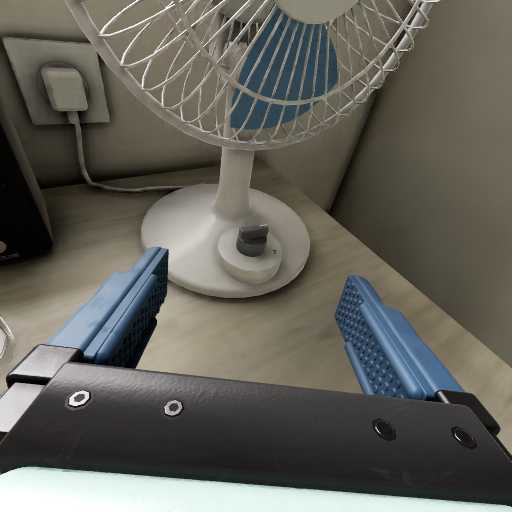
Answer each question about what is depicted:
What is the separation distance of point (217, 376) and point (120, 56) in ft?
1.250

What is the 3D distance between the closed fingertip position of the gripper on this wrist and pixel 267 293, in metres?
0.156

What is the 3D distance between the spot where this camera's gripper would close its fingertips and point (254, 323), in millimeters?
134

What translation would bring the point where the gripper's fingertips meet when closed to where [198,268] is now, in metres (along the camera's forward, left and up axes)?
(0.138, 0.059, 0.002)

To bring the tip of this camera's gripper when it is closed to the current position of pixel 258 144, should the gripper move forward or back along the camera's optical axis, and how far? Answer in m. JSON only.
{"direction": "forward", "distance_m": 0.092}

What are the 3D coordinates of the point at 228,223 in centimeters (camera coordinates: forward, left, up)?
(32.2, 3.1, 3.7)

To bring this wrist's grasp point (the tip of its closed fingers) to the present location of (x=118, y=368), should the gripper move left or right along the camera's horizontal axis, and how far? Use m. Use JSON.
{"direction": "left", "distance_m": 0.030}

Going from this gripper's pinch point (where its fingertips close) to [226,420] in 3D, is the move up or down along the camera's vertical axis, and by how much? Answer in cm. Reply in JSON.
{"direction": "down", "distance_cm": 1.7}

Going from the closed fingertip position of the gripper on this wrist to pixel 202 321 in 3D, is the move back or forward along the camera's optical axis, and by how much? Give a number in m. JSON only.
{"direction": "forward", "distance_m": 0.116}

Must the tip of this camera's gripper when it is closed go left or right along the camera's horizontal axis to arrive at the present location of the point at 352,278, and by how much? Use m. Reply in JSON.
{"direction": "right", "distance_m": 0.050}

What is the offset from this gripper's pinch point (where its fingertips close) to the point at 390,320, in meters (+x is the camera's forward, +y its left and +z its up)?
(-0.039, -0.054, -0.011)

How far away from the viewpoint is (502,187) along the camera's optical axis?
47.8 centimetres

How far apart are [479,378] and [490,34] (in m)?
0.514

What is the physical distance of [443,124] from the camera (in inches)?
20.68

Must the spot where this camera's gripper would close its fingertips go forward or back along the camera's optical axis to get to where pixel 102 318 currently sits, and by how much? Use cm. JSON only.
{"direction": "back", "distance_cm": 6.5}

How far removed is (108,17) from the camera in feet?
1.031

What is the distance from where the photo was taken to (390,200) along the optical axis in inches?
25.80

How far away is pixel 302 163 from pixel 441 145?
0.874 feet

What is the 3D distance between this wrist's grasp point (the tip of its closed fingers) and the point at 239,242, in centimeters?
13.8

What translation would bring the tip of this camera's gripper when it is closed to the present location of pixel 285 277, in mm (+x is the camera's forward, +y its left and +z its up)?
(155, -32, -8)
